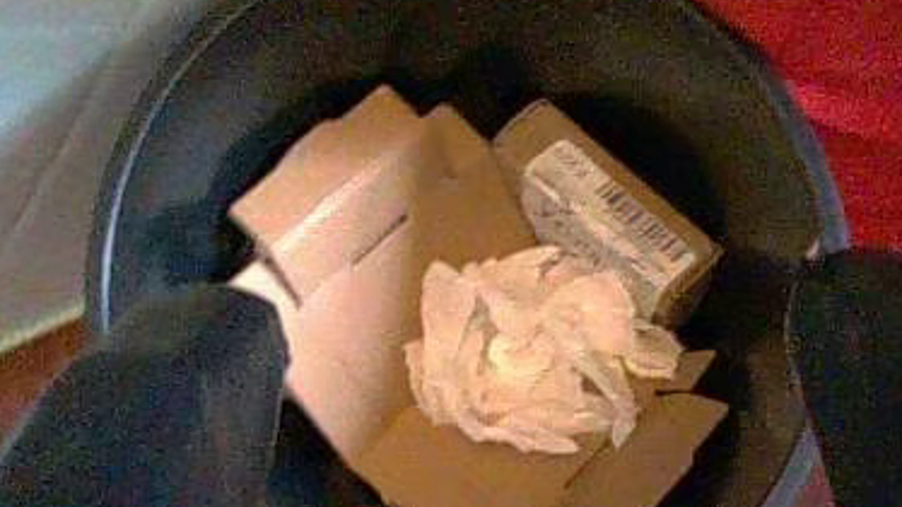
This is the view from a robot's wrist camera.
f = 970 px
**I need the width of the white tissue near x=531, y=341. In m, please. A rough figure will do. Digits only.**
0.12

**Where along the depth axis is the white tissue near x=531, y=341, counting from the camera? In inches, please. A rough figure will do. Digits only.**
20

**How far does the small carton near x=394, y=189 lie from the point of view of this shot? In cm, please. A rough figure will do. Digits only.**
49

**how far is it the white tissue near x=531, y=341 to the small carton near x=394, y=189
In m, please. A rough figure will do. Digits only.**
0.11

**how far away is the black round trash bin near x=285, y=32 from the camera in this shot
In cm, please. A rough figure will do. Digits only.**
42

